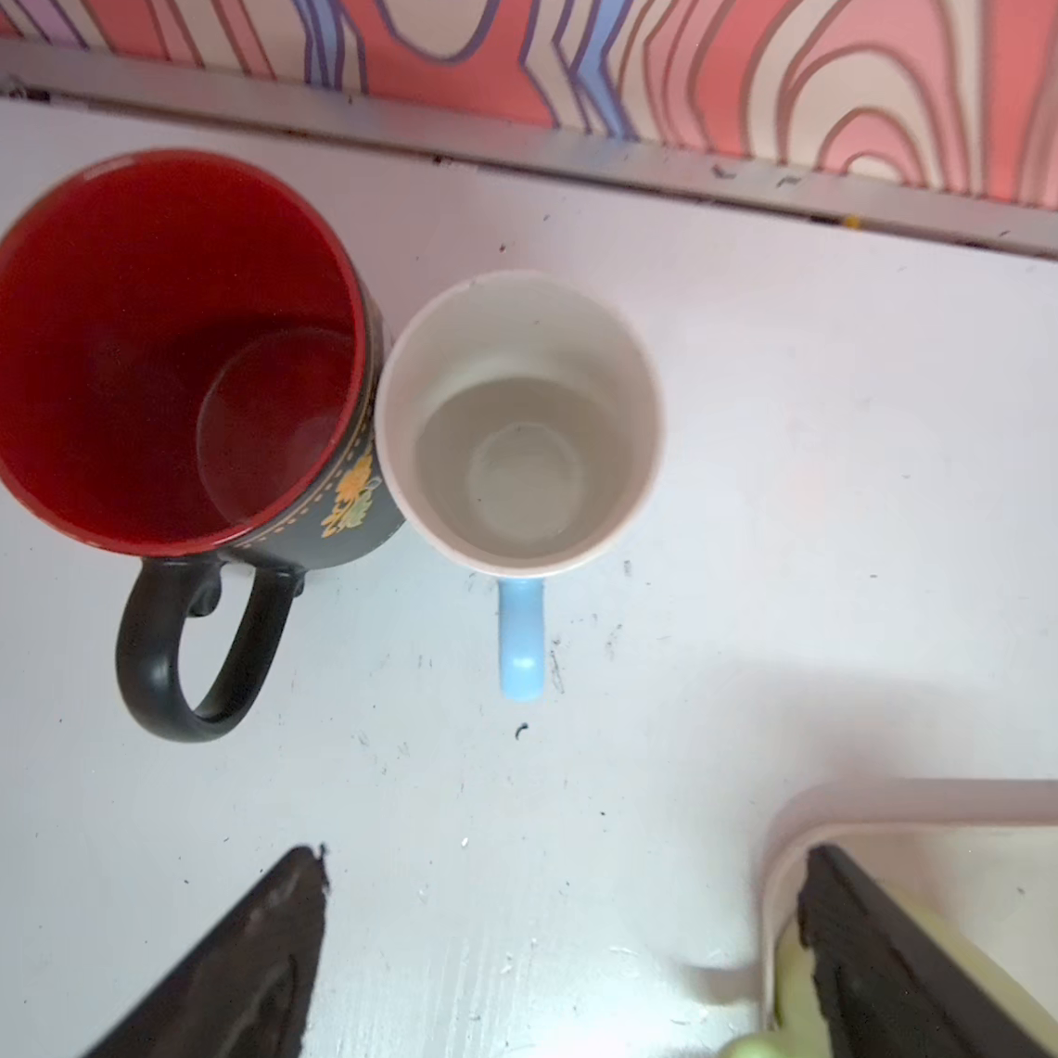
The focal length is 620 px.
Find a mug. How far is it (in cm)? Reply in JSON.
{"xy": [172, 325], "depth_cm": 22.5}
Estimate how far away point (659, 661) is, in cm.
27.5
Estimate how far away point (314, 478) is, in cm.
16.3
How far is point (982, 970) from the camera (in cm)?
21.8
